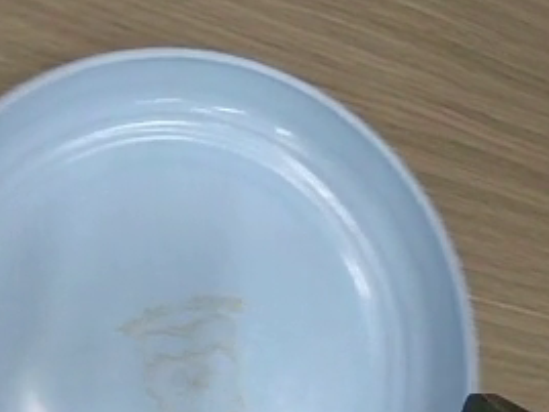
greater camera distance (the surface at (87,214), the surface at (420,21)) = the surface at (420,21)
measured depth of the surface at (531,189) = 34.3 centimeters
straight-line distance the surface at (531,189) to the surface at (332,201) = 10.1 centimeters
depth at the surface at (332,201) = 29.0 centimeters
proximity winner the surface at (58,306) vs the surface at (363,64) = the surface at (58,306)
